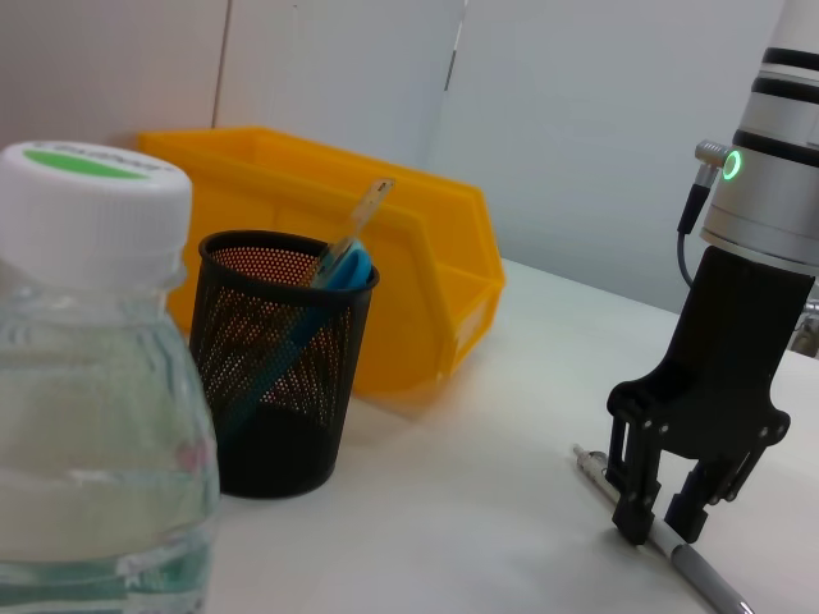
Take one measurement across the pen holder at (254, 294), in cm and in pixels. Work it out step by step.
Actual span ~ 12.9 cm
Edges: (264, 498), (292, 235)
Span in the image = sqrt((292 - 264)**2 + (498 - 235)**2) = 264 px
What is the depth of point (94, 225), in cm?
12.3
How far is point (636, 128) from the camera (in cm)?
86.8
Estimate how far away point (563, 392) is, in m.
0.56
